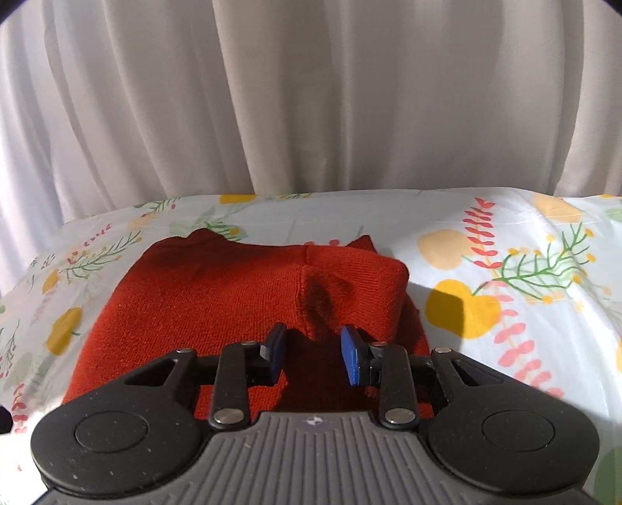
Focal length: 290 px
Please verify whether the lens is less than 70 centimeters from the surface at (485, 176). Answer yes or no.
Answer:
Yes
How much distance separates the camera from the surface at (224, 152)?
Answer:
0.402 meters
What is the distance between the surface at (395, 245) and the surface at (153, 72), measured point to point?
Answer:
0.411 meters
